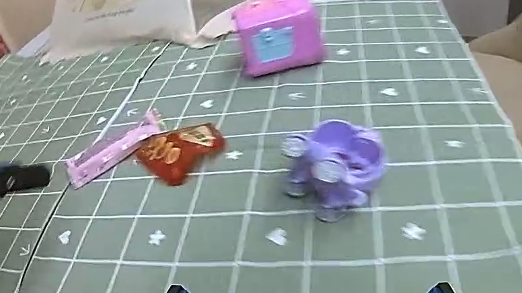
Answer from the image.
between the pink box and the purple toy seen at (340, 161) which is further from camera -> The pink box, by depth.
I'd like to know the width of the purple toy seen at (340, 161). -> 8.2 centimeters, roughly.
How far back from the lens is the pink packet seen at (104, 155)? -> About 37.7 centimeters.
